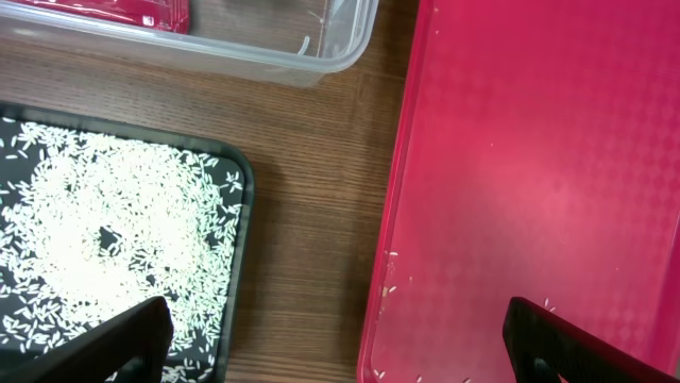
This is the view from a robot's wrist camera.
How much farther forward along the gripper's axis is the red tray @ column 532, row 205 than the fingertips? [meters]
about 0.181 m
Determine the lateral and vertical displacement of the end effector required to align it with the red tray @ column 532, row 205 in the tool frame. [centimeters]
right 16.0 cm, then down 6.3 cm
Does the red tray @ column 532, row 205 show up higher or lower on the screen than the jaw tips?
higher
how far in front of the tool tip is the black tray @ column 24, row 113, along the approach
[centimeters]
about 14.0 cm
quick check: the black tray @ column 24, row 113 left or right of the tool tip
left
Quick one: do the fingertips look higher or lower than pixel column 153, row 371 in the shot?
higher
